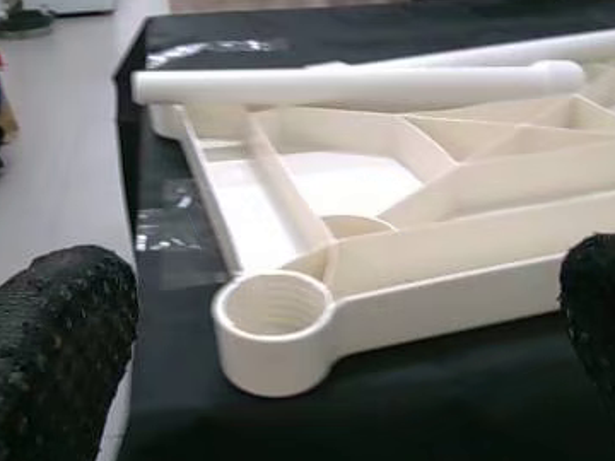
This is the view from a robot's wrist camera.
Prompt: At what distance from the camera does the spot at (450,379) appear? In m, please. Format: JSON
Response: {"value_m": 0.334}

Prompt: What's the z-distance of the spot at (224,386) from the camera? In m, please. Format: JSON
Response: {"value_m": 0.318}

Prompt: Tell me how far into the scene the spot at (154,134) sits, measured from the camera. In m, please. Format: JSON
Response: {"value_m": 0.563}

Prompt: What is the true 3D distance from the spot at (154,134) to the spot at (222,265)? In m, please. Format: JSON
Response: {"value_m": 0.210}

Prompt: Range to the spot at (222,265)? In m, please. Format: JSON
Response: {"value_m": 0.394}

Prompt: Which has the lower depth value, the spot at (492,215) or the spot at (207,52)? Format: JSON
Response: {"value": "spot at (492,215)"}

